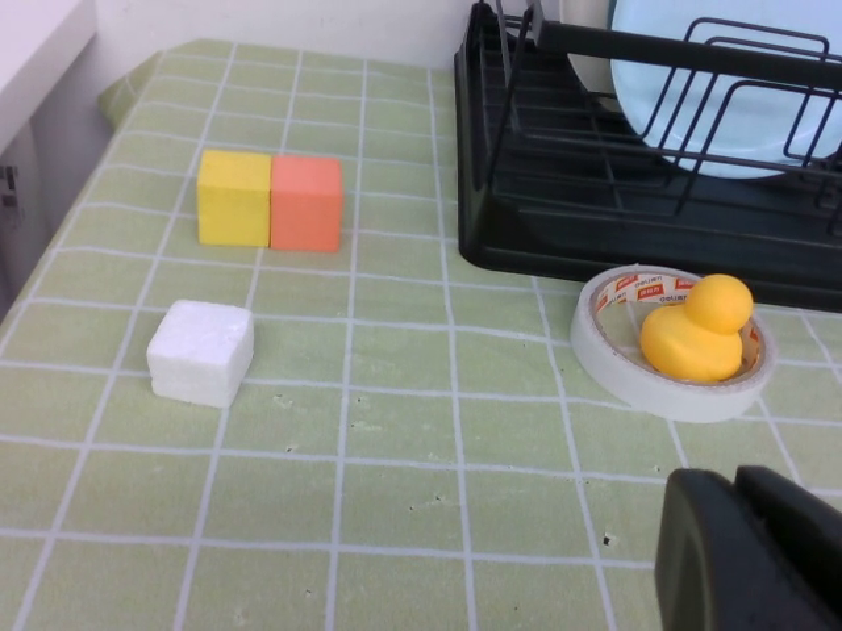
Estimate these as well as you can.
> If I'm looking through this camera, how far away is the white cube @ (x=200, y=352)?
0.316 metres
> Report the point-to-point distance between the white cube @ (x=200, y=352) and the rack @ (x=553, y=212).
0.195 metres
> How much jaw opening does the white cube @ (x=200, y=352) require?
0.041 metres
